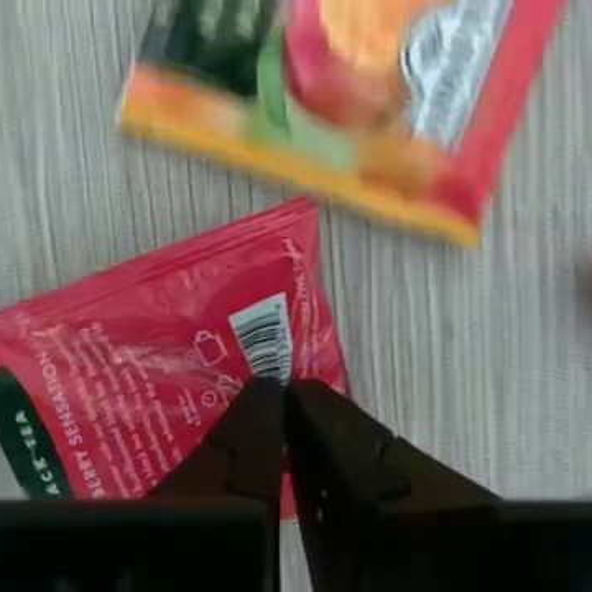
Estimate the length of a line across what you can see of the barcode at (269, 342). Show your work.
Actual size ≈ 1.0 cm
Opposite edges: (244, 353), (290, 334)
Size in pixels = √((290 - 244)² + (353 - 334)²) = 50 px
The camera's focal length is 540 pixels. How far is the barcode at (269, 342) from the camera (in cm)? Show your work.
Distance from the camera = focal length × actual size / size in pixels = 540 × 1.0 / 50 = 10.8 cm
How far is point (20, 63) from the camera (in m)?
0.107
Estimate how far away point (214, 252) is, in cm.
10.7
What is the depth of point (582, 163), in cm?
11.6
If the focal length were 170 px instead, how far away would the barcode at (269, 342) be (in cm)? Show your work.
Distance from the camera = focal length × actual size / size in pixels = 170 × 1.0 / 50 = 3.4 cm
